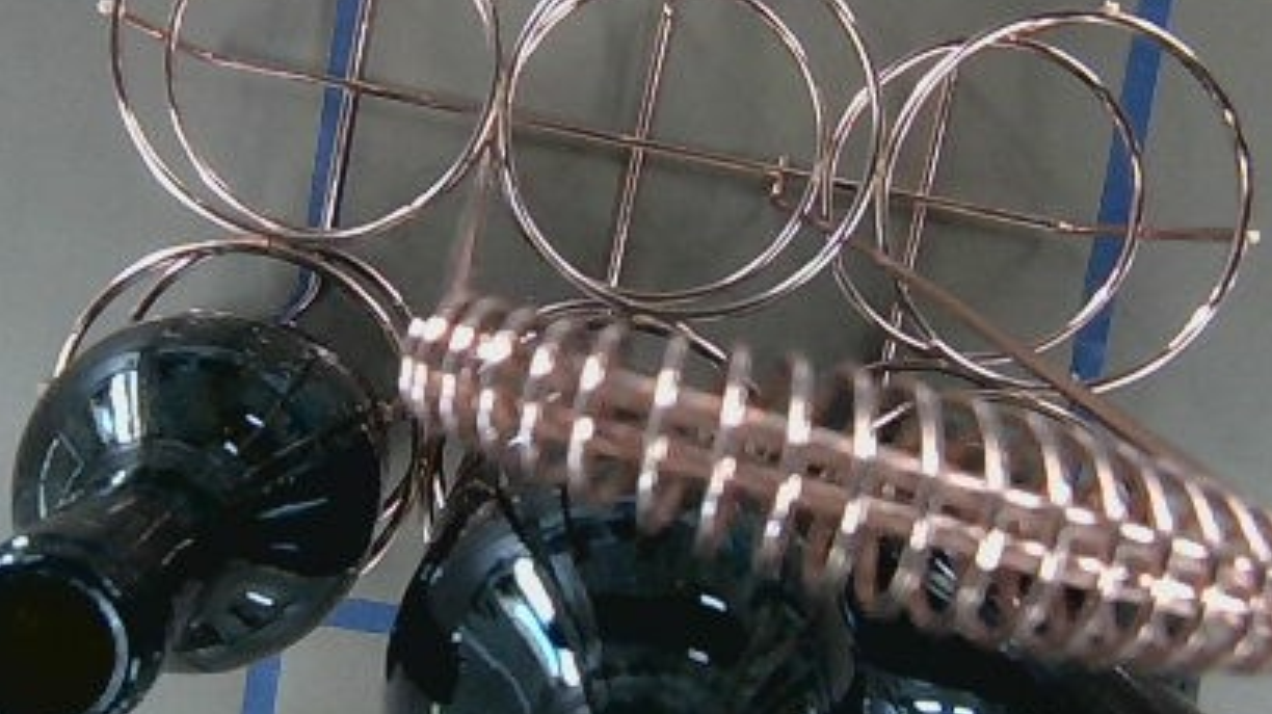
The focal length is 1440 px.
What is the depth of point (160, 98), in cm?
43.0
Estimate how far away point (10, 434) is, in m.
0.442
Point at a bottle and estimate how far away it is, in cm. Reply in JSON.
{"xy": [201, 463], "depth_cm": 24.2}
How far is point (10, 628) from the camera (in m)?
0.187
